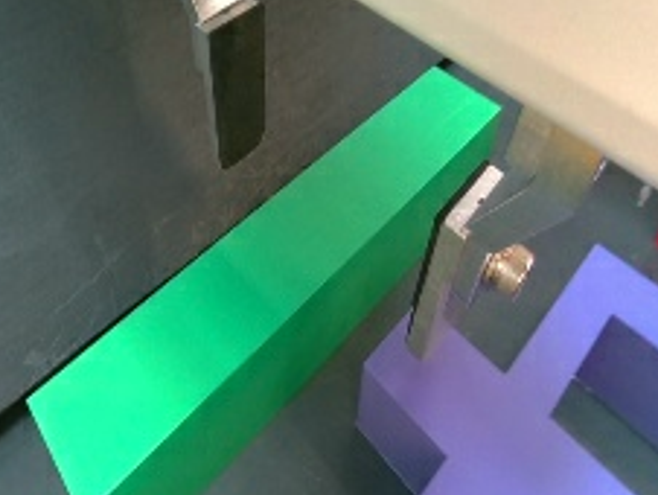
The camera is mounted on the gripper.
wondering how long the green bar at pixel (138, 426) is -> around 19.7 cm
